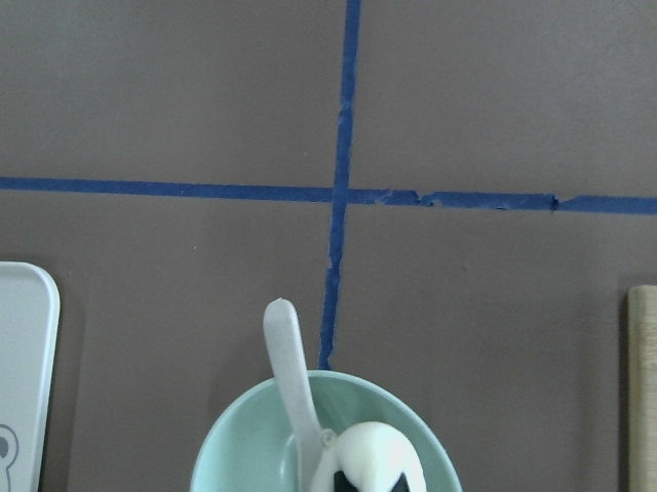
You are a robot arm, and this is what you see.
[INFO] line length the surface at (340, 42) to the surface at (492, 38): 9.8 centimeters
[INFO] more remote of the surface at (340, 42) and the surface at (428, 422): the surface at (340, 42)
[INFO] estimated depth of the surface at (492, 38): 29.7 centimeters
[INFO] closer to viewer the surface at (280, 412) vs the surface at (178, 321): the surface at (280, 412)
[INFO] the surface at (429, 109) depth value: 30.0 centimeters
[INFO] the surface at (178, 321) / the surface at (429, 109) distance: 21.7 centimeters
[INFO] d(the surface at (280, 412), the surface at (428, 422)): 8.6 centimeters
